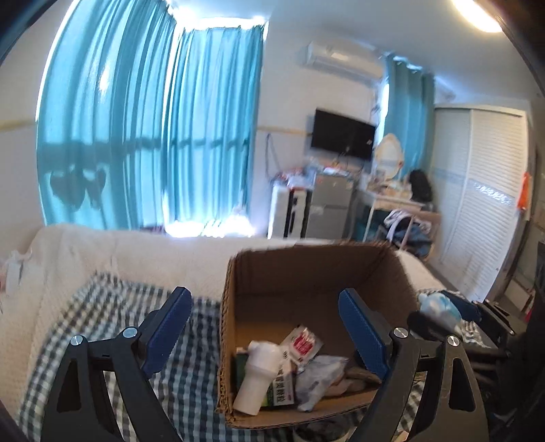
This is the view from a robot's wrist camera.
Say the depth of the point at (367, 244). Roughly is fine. 28 centimetres from the camera.
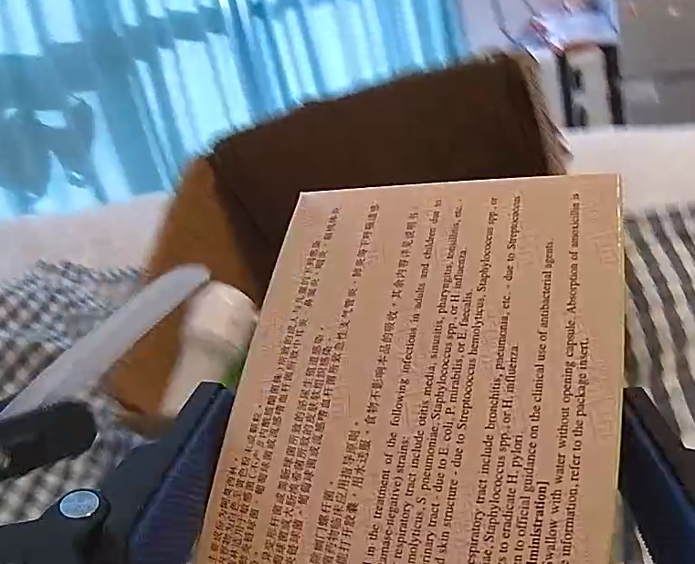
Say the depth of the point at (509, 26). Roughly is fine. 188 centimetres from the camera.
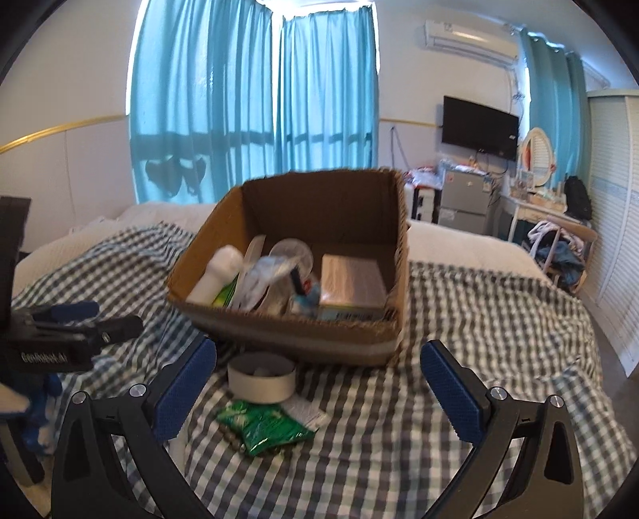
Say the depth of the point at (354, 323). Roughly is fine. 18 centimetres from the camera.
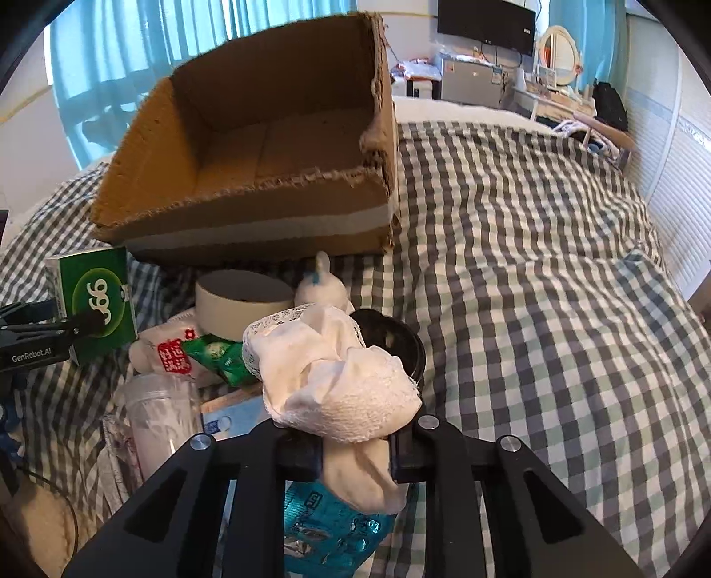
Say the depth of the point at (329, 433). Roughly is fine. 7 centimetres from the camera.
